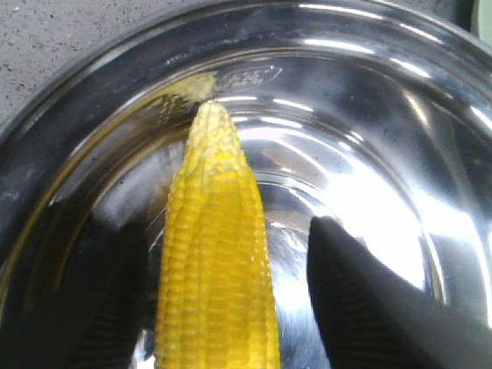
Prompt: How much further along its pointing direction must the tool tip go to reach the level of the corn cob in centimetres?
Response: roughly 1.8 centimeters

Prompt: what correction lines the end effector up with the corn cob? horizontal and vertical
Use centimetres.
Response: 0.4 centimeters to the left, 4.0 centimeters down

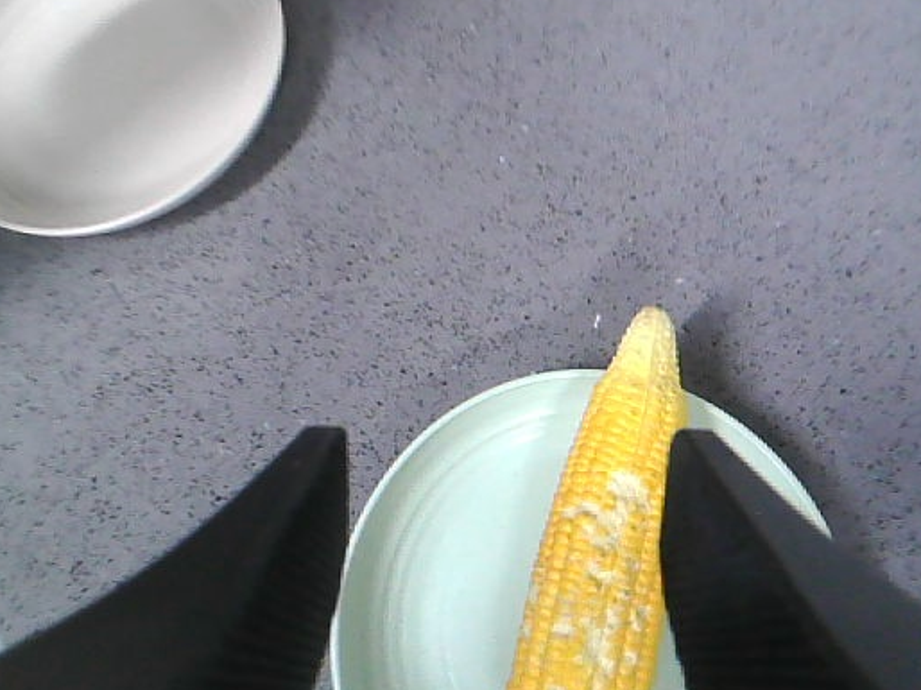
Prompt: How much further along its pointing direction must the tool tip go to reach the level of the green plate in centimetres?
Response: roughly 19.7 centimeters

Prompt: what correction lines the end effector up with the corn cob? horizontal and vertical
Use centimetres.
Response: 2.9 centimeters to the right, 15.0 centimeters down

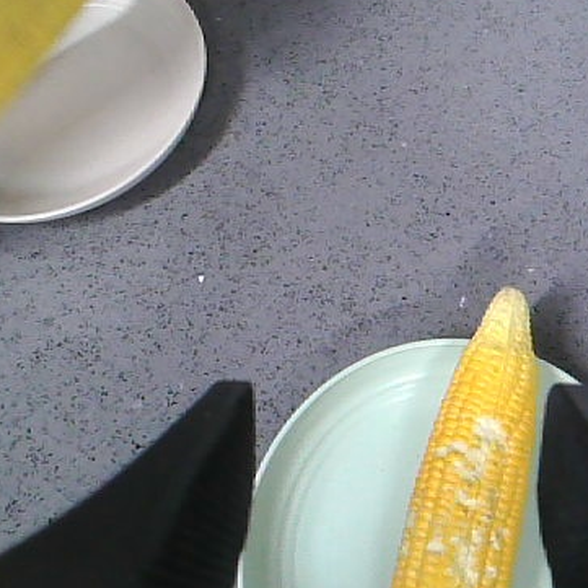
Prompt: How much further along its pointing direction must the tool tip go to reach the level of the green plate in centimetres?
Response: roughly 22.6 centimeters

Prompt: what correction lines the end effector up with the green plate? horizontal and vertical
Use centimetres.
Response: 2.8 centimeters to the left, 17.4 centimeters down

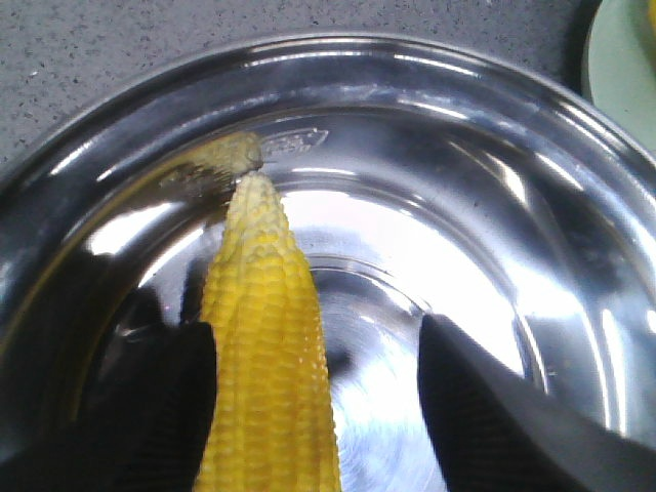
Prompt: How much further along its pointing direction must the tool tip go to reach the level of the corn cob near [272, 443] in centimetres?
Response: roughly 1.4 centimeters

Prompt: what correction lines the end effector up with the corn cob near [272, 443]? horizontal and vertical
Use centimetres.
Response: 1.3 centimeters to the left, 4.2 centimeters down

